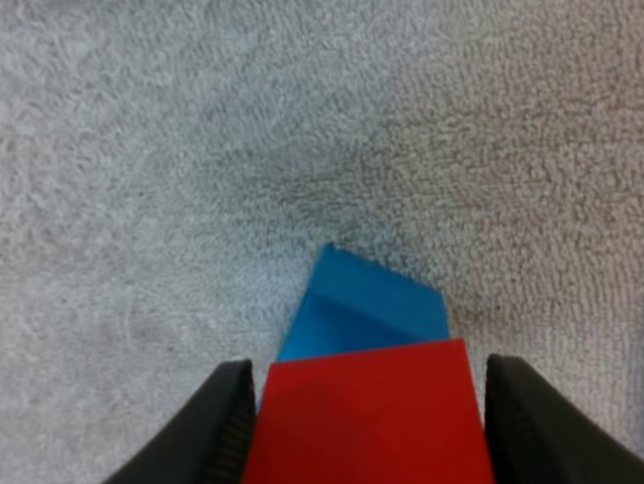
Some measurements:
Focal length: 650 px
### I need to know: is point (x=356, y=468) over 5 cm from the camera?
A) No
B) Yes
B

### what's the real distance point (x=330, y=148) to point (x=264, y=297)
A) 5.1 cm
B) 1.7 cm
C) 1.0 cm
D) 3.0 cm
A

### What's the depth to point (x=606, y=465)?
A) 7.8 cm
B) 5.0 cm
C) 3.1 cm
A

